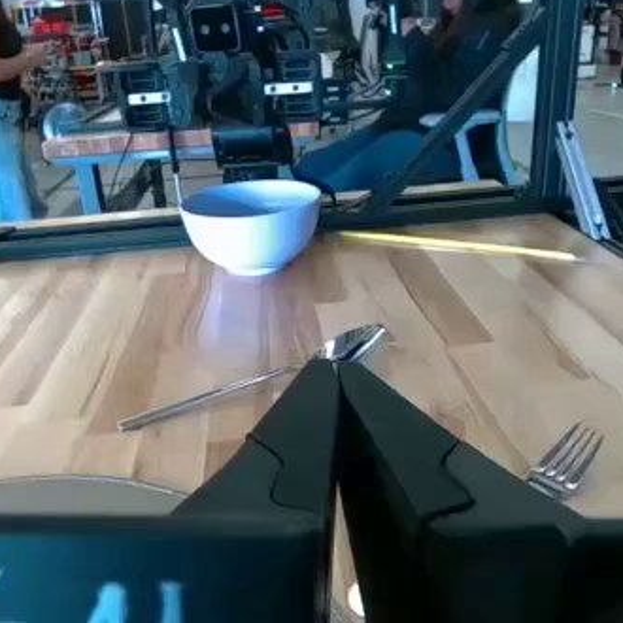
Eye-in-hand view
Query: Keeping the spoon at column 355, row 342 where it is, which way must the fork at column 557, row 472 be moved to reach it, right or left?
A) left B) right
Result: A) left
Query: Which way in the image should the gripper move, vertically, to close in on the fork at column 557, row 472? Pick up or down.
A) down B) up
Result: A) down
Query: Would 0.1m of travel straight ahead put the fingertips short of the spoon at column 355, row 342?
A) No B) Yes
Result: B) Yes
